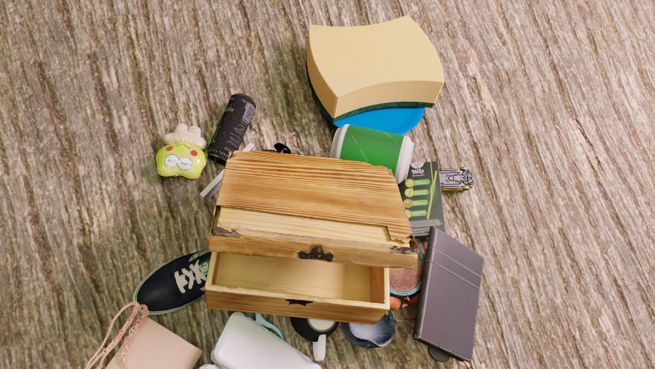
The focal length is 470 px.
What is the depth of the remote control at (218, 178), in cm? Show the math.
Edges: (254, 145), (202, 199)
Physical size across the view ≈ 14.0 cm
Size in the image = sqrt((254 - 202)^2 + (199 - 145)^2) = 75 px
Depth = focal length * physical size / size in the image = 470 * 14.0 / 75 = 87.7 cm
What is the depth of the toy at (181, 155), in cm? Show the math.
Edges: (181, 123), (181, 177)
Physical size across the view ≈ 10.0 cm
Size in the image = 177 - 123 = 54 px
Depth = focal length * physical size / size in the image = 470 * 10.0 / 54 = 87.0 cm
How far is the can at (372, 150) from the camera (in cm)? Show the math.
Edges: (332, 141), (410, 161)
Physical size across the view ≈ 14.7 cm
Size in the image = sqrt((410 - 332)^2 + (161 - 141)^2) = 81 px
Depth = focal length * physical size / size in the image = 470 * 14.7 / 81 = 85.3 cm
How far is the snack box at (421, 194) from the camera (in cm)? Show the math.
Edges: (417, 162), (425, 236)
Physical size across the view ≈ 14.8 cm
Size in the image = sqrt((425 - 417)^2 + (236 - 162)^2) = 74 px
Depth = focal length * physical size / size in the image = 470 * 14.8 / 74 = 94.0 cm
